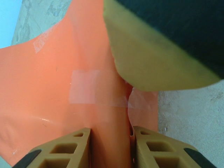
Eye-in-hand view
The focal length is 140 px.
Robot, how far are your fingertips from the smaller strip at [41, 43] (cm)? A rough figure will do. 12
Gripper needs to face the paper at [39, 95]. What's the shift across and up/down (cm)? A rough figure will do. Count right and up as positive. [-7, 1]
